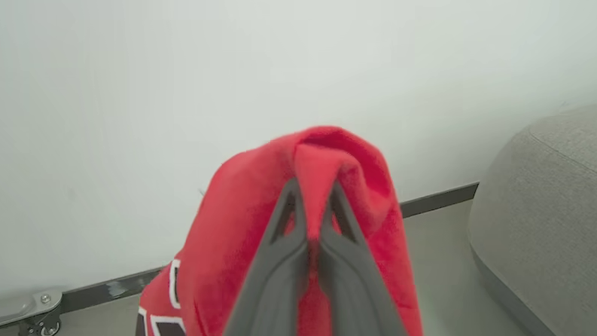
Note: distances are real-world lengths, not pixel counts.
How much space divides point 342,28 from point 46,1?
1.408ft

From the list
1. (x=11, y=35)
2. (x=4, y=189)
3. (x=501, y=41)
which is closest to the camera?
(x=11, y=35)

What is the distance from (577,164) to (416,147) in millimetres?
376

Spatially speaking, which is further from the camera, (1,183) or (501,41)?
(501,41)

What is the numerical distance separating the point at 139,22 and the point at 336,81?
0.33 metres

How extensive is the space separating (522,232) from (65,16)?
0.70 m

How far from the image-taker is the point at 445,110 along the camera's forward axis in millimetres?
776

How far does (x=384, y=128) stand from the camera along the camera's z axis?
0.75m

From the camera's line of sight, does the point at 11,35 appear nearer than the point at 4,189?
Yes

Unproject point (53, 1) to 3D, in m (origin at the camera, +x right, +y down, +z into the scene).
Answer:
(-0.325, -0.221, 0.488)

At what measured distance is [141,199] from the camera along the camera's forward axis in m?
0.67

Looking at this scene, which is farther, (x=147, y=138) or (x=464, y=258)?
(x=464, y=258)

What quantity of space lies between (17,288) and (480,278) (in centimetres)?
88.5

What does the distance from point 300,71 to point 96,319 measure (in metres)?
0.60

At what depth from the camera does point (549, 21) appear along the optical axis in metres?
0.73

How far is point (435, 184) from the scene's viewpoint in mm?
882

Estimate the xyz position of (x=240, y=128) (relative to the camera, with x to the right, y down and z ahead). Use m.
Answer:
(-0.102, -0.070, 0.658)

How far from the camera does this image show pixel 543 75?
0.81 m

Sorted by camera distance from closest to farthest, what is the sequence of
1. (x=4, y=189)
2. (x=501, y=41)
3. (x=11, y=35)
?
1. (x=11, y=35)
2. (x=4, y=189)
3. (x=501, y=41)

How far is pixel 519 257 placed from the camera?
20.67 inches

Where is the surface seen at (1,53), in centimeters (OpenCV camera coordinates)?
(-40.2, -15.5, 49.8)

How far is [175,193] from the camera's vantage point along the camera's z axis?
683mm

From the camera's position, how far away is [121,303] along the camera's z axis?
2.415 feet
